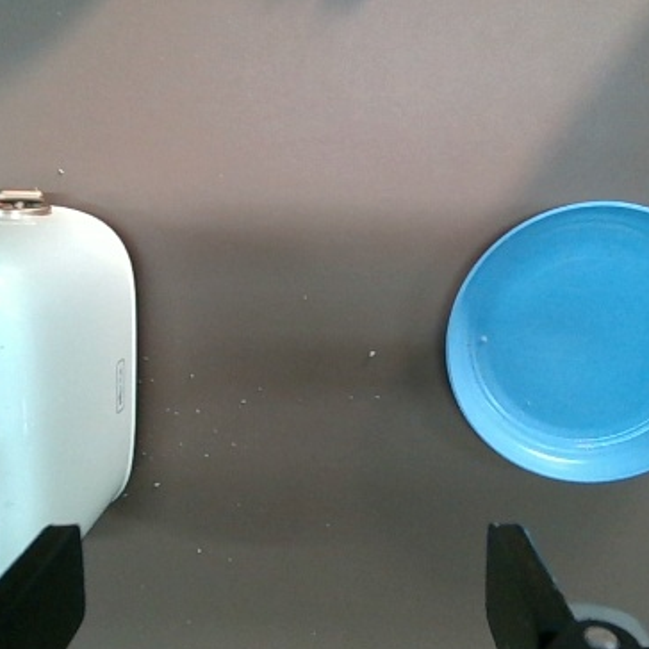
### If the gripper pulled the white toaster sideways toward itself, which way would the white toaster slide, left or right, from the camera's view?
right

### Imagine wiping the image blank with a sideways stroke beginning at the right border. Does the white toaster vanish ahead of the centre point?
no

